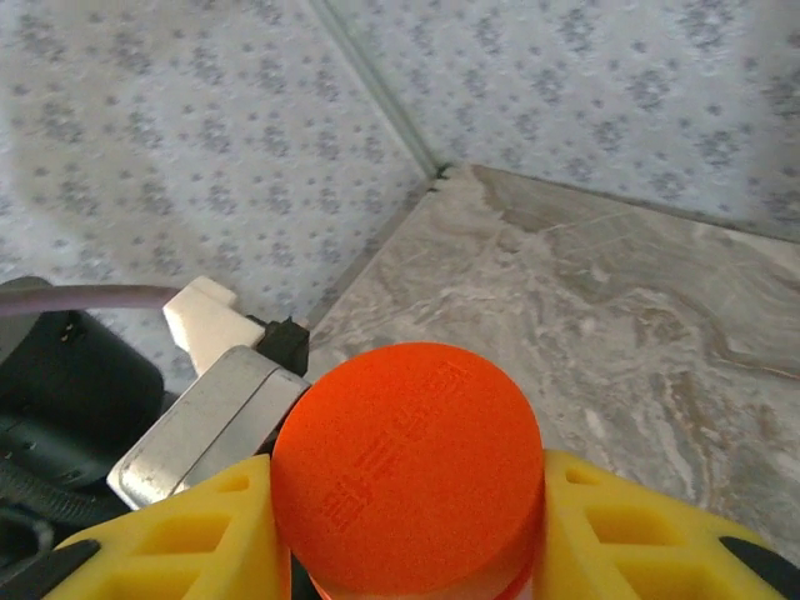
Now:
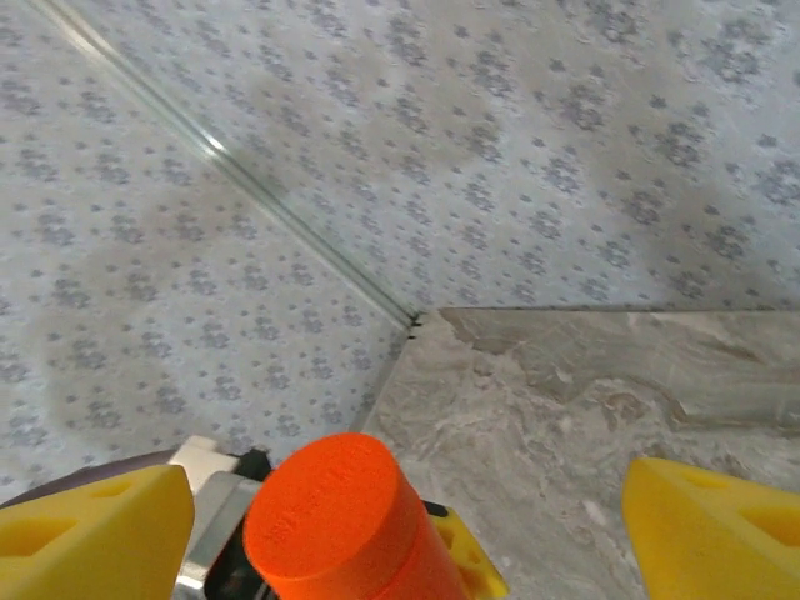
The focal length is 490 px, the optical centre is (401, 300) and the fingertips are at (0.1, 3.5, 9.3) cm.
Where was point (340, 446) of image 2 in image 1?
[423, 361]
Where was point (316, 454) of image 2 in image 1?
[389, 367]
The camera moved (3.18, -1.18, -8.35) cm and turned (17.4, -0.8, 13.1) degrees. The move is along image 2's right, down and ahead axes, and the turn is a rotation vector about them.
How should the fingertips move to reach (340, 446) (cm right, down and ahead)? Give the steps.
In image 1: (423, 361)
Lens distortion: small
With the camera's turn undone = (423, 361) rotated by (-17.4, 0.8, -13.1) degrees = (465, 514)
Disparity in x = 465 - 340 = 125 px
Pixels from centre = 465 - 401 = 64 px
Depth = (focal length * move right - pixels from centre * move ahead) / disparity = (490 * 3.18 - 64 * (-8.35)) / 125 = (1558.2 - (-534.4)) / 125 = 2092.6 / 125 = 16.7 cm
Right of the camera = (x - centre x) * depth / focal length = (340 - 401) * 16.7 / 490 = -2.1 cm
Down from the camera = (y - centre y) * depth / focal length = (446 - 300) * 16.7 / 490 = 5.0 cm
From the fingertips = (right, down, depth) - fingertips = (-2.1, 5.0, 16.7) - (0.1, 3.5, 9.3) = (-2.2, 1.5, 7.4) cm
If I closed now, would that point be between the fingertips? no
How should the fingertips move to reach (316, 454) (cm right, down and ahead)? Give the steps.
In image 1: (389, 367)
Lens distortion: small
With the camera's turn undone = (389, 367) rotated by (-17.4, 0.8, -13.1) degrees = (430, 529)
Disparity in x = 430 - 316 = 114 px
Pixels from centre = 430 - 401 = 29 px
Depth = (focal length * move right - pixels from centre * move ahead) / disparity = (490 * 3.18 - 29 * (-8.35)) / 114 = (1558.2 - (-242.15)) / 114 = 1800.35 / 114 = 15.8 cm
Right of the camera = (x - centre x) * depth / focal length = (316 - 401) * 15.8 / 490 = -2.7 cm
Down from the camera = (y - centre y) * depth / focal length = (454 - 300) * 15.8 / 490 = 5.0 cm
From the fingertips = (right, down, depth) - fingertips = (-2.7, 5.0, 15.8) - (0.1, 3.5, 9.3) = (-2.8, 1.5, 6.5) cm
If I closed now, would that point be between the fingertips? no
